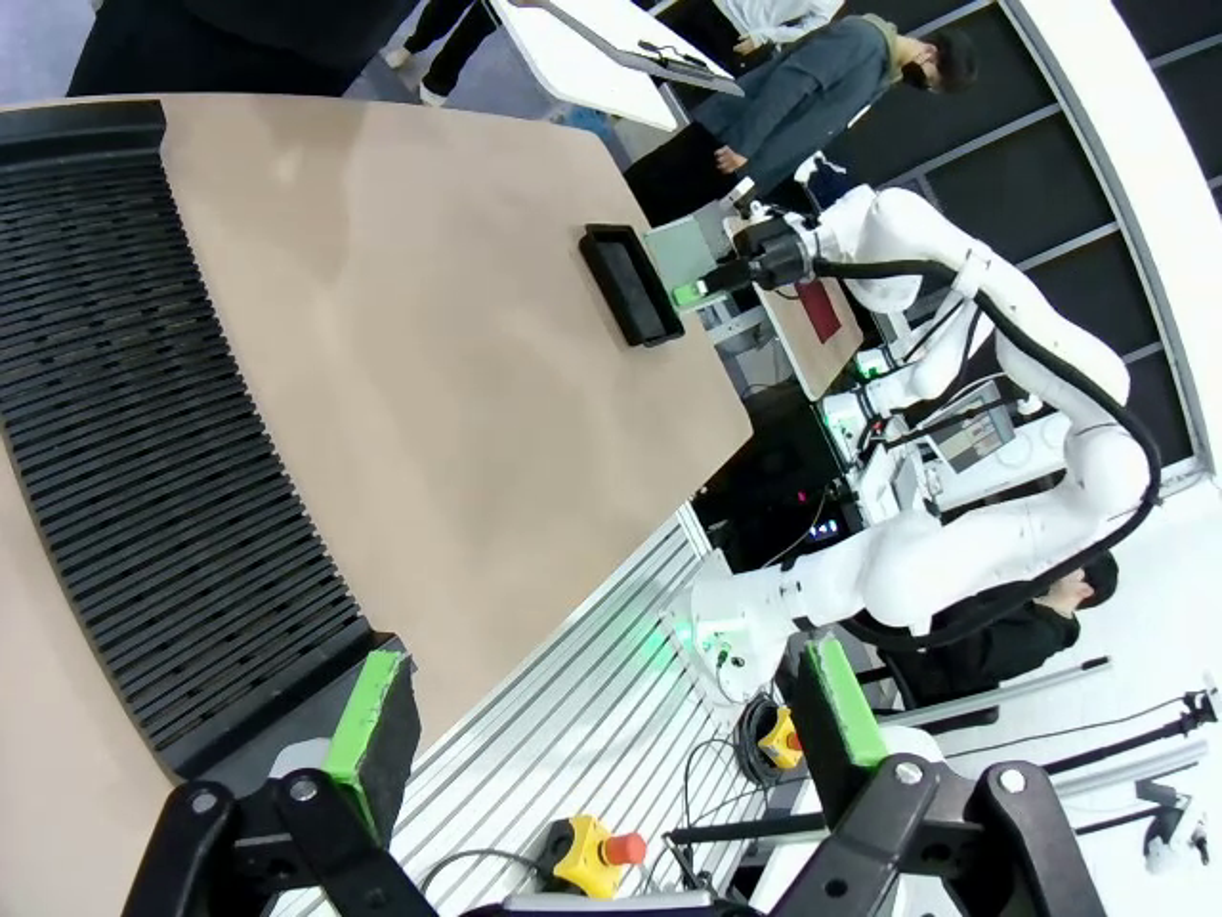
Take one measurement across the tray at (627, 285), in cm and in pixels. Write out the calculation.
Physical span ≈ 18.9 cm
Edges: (599, 225), (658, 343)
Span in pixels = √((658 − 599)² + (343 − 225)²) = 132 px
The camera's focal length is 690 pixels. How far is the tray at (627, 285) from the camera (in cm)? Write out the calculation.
Depth = focal length × physical span ÷ span in pixels = 690 × 18.9 ÷ 132 = 98.8 cm
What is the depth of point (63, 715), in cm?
27.4
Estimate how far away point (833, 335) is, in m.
2.411
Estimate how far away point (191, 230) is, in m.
0.452
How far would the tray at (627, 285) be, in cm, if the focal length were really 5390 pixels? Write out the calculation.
Depth = focal length × physical span ÷ span in pixels = 5390 × 18.9 ÷ 132 = 771.7 cm
